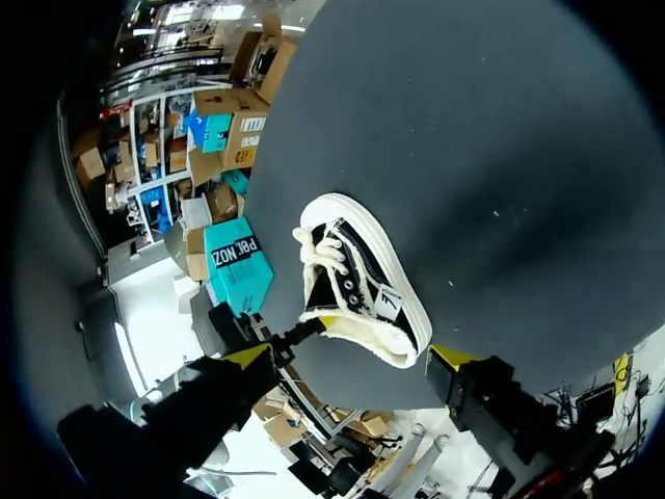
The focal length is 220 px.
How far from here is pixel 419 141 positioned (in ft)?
0.660

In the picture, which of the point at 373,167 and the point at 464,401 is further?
the point at 373,167

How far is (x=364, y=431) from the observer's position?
1.637 metres

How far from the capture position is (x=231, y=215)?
174.2 cm

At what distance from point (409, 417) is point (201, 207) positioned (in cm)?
272.6

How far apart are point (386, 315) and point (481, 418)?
19.3 centimetres

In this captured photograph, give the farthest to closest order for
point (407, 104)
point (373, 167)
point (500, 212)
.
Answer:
point (373, 167), point (407, 104), point (500, 212)

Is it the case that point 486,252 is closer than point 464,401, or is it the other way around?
point 464,401

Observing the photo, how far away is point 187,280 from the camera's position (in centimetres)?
267.6

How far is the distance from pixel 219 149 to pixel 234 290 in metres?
1.190

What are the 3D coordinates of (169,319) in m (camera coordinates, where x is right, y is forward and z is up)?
(-2.649, 2.395, -0.806)

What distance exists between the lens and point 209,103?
2.908 ft

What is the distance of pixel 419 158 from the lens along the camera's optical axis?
209 millimetres

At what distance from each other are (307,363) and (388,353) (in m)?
0.470

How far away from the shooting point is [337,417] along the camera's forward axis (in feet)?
6.323

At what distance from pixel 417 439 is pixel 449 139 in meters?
2.135

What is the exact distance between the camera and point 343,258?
0.254m

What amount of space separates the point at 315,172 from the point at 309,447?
315.4cm

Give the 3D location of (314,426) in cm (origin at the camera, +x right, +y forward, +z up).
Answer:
(-22.0, 116.5, -108.0)

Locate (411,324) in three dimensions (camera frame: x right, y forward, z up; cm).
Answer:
(7.8, 24.9, -7.1)

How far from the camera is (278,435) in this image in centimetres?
132.3

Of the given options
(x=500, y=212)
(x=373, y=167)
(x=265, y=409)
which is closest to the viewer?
(x=500, y=212)
